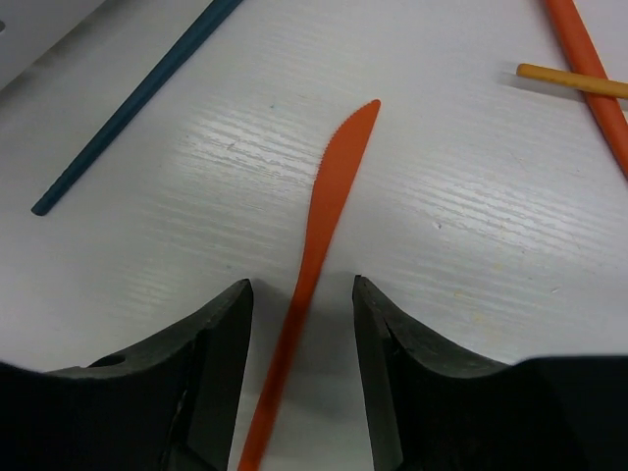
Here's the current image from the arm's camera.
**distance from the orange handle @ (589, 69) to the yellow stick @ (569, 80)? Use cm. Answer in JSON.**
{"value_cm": 1.0}

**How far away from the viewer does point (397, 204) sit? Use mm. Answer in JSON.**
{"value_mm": 148}

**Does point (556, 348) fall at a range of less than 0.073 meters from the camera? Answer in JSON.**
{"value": false}

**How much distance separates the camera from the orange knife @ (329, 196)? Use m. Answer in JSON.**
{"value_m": 0.149}

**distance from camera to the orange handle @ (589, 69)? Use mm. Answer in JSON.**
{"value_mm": 135}

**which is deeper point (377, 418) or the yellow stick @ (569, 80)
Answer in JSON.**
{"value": "yellow stick @ (569, 80)"}

